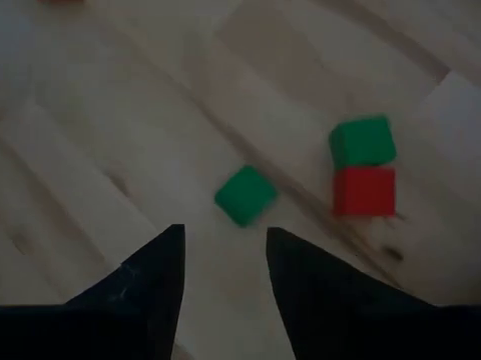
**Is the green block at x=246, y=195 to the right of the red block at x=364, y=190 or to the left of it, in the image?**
left

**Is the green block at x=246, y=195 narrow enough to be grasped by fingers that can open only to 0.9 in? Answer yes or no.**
no

